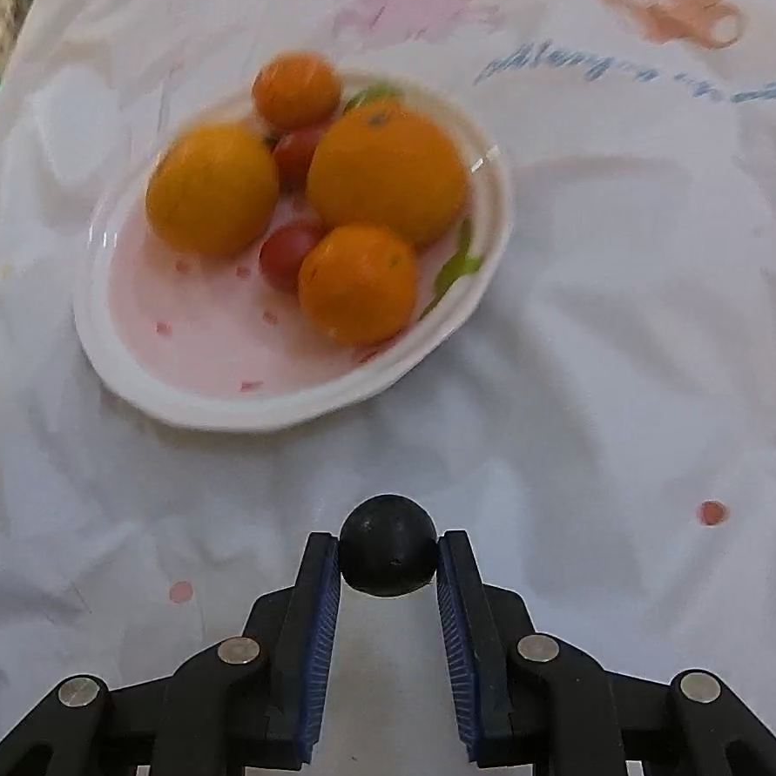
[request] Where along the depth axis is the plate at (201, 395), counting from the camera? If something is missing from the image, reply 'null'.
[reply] 7.4 in
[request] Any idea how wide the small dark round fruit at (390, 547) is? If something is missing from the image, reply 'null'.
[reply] 0.9 in
